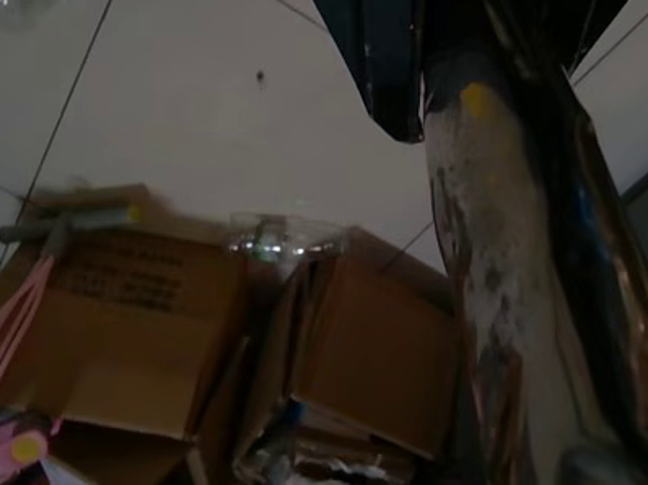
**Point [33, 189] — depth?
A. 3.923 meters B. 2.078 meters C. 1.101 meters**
C

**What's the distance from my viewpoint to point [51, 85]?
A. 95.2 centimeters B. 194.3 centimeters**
A

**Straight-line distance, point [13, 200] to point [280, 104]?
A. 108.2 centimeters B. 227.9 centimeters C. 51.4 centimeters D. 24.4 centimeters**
C

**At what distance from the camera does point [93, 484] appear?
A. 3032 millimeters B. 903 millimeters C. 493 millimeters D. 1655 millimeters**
B

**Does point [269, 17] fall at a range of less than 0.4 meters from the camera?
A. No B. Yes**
A

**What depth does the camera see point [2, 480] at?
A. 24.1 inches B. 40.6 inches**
B

